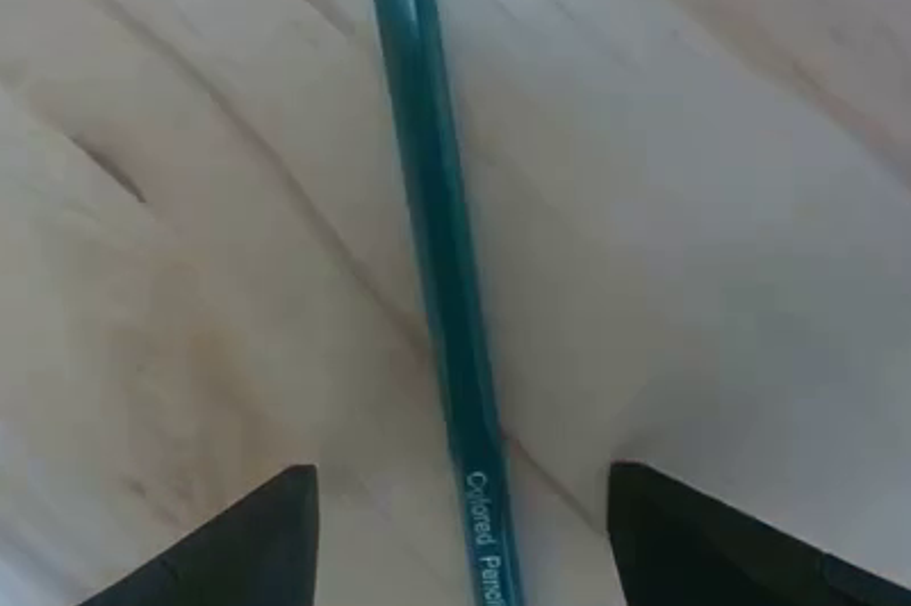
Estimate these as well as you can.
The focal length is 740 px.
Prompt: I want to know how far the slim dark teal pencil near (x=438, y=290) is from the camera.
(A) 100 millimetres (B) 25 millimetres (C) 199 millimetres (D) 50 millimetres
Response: (A)

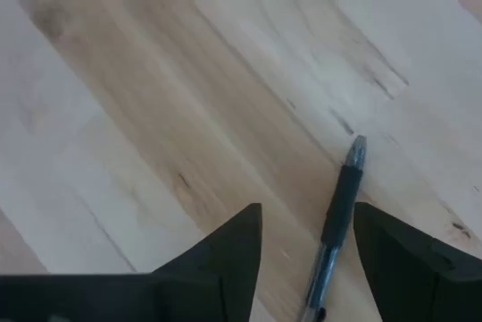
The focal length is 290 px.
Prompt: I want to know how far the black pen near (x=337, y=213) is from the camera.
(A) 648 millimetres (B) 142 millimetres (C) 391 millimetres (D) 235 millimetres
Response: (B)

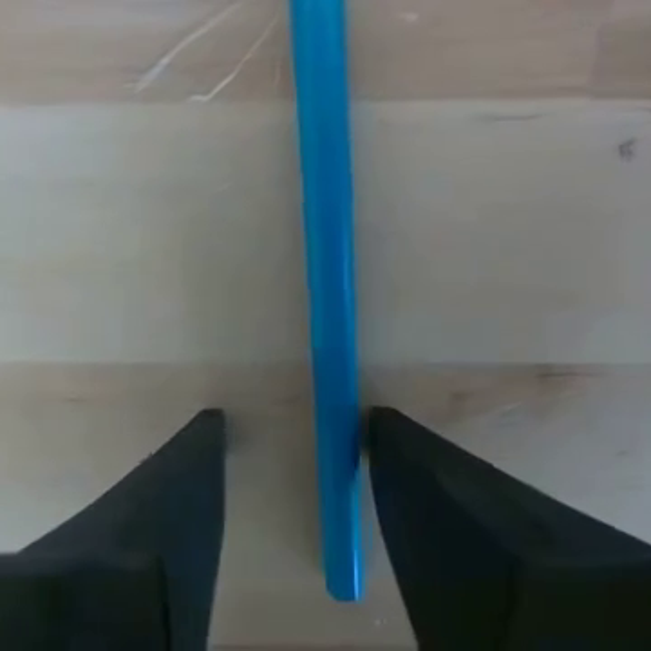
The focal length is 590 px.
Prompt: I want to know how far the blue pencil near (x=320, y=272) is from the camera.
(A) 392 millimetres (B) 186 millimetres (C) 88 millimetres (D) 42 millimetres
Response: (C)

